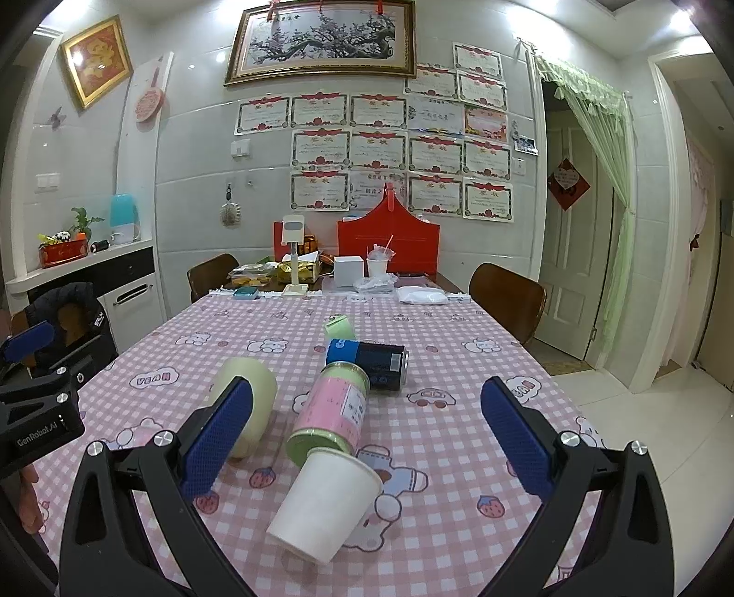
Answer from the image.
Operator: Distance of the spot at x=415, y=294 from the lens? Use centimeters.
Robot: 79.5 cm
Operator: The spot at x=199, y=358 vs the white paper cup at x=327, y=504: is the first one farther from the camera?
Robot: Yes
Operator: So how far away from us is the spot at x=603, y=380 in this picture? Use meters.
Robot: 1.517 m
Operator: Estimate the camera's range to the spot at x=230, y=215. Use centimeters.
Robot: 126.1 cm
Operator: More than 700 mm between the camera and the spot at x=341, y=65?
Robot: Yes
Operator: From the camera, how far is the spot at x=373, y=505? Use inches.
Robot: 8.5 in
